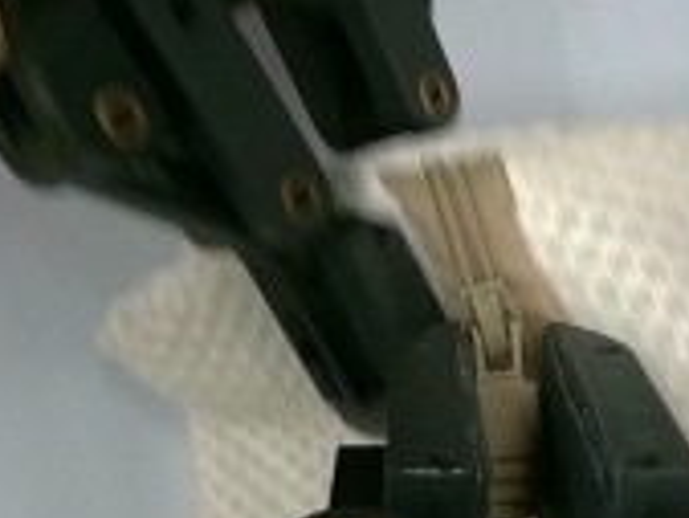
(1) Pixel (462,303) vs pixel (14,356), which is nearer the lens?
Solution: Pixel (462,303)
(2) Tell me the distance from the viewpoint to pixel (479,222).
Solution: 9.9 cm
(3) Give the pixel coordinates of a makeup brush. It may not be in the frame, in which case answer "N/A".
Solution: N/A
(4) Could you estimate how far the beige zipper slider seen at (499,352) is from the camera? It may not be in the frame, in which case answer "N/A".
Solution: 9.7 cm
